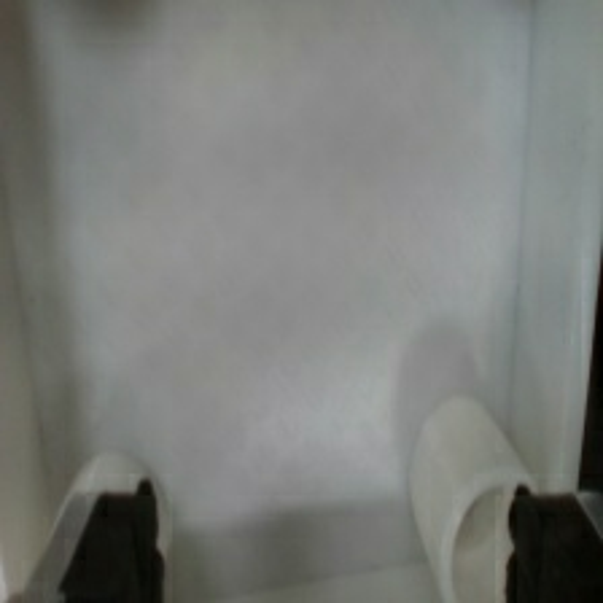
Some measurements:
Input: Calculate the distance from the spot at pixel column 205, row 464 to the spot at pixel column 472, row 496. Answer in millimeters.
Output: 80 millimetres.
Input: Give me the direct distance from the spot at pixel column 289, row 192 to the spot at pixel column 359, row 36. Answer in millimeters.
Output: 32 millimetres.
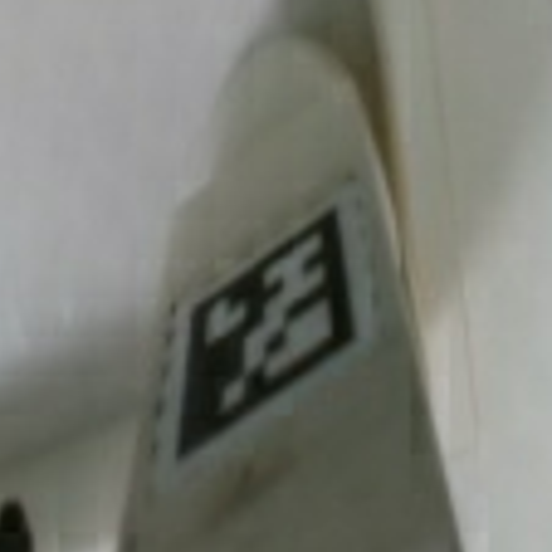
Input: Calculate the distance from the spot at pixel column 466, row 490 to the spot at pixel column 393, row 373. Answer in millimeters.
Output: 66 millimetres.
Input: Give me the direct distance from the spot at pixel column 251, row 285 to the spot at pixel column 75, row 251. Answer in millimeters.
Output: 63 millimetres.
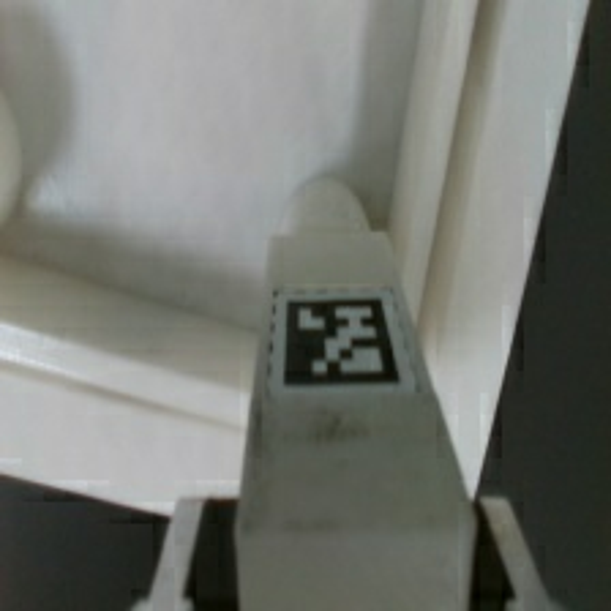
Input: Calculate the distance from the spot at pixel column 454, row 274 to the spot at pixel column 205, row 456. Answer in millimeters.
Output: 78 millimetres.
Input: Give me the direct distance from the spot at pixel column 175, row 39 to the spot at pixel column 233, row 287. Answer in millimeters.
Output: 47 millimetres.
